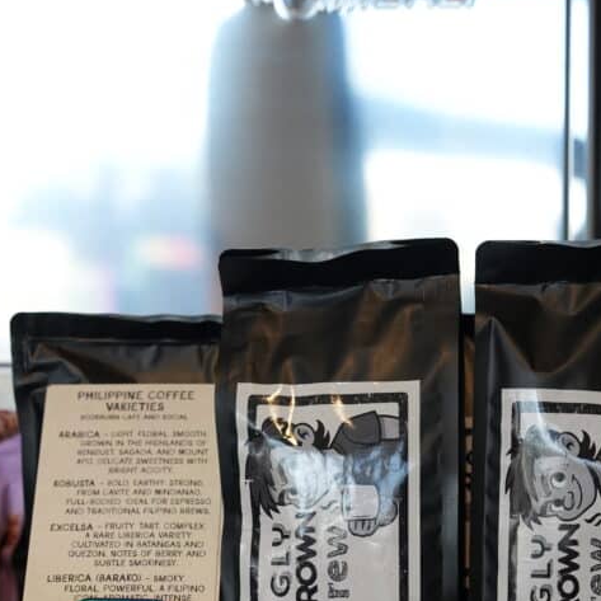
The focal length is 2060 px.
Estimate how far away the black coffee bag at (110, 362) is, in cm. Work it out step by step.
Edge pixels: (22, 313), (22, 571)
Real size ≈ 15.8 cm
Apparent size = 571 − 313 = 258 px
Depth = focal length × real size / apparent size = 2060 × 15.8 / 258 = 126.2 cm
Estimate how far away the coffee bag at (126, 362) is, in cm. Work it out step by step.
Edge pixels: (21, 312), (21, 576)
Real size ≈ 16.2 cm
Apparent size = 576 − 312 = 264 px
Depth = focal length × real size / apparent size = 2060 × 16.2 / 264 = 126.4 cm
